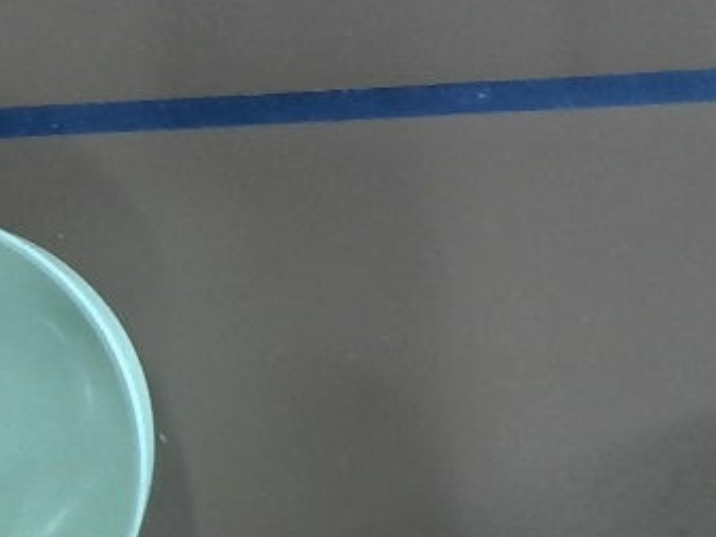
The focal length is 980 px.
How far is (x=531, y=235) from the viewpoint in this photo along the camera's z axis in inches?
12.12

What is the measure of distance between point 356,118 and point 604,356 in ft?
0.35

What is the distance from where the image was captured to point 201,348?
0.32 metres

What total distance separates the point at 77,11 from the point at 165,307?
0.328ft

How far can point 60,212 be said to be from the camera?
0.33 metres

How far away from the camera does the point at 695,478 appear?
30.8 cm

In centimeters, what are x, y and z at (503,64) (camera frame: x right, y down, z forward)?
(4.6, -6.4, 30.4)

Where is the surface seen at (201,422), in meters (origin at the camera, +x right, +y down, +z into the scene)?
(-0.051, 0.050, 0.325)

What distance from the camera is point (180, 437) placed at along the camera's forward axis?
1.070ft

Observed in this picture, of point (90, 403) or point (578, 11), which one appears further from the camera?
point (90, 403)

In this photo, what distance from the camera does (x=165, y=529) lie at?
0.33 m

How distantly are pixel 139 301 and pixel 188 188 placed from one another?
1.58 inches

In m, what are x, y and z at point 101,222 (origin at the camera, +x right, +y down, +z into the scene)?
(-0.083, -0.015, 0.323)

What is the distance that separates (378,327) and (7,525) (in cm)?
13.5

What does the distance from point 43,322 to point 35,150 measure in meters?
0.06

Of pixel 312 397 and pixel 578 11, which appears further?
pixel 312 397

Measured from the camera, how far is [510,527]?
316 mm

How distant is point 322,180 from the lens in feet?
1.03

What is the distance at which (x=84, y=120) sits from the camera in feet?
1.05

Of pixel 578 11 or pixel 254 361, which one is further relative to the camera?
pixel 254 361
